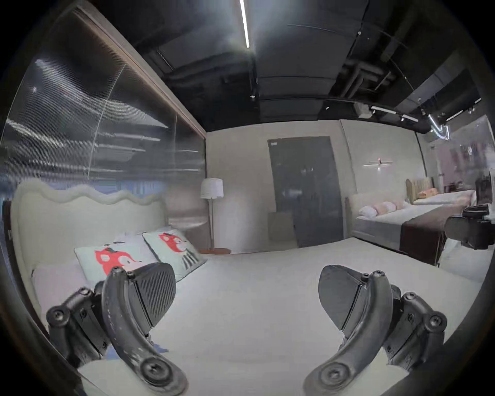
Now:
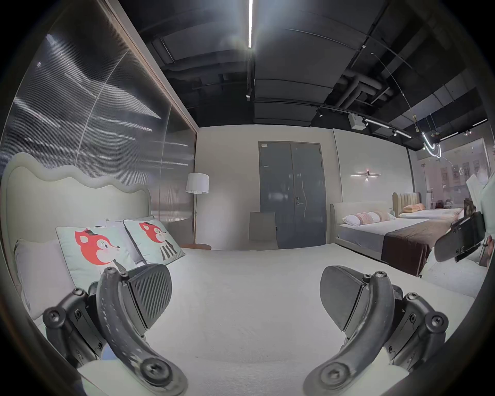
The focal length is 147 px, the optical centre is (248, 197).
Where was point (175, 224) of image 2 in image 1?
[192, 230]
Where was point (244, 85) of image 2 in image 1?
[247, 86]
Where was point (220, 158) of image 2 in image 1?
[231, 161]
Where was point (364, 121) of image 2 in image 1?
[370, 108]
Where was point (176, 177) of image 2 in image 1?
[190, 183]
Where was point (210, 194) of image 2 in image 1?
[225, 198]
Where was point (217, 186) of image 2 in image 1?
[232, 189]
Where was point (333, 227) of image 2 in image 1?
[350, 220]
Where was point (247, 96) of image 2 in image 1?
[252, 96]
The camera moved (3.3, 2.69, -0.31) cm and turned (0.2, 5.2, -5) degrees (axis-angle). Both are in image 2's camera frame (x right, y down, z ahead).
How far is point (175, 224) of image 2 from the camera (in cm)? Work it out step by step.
Same point in image 1: (192, 230)
Lens distortion: too large to triangulate
Depth ≈ 210.8 cm
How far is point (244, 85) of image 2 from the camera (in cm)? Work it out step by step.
Same point in image 1: (247, 86)
Lens distortion: too large to triangulate
Depth ≈ 280.4 cm
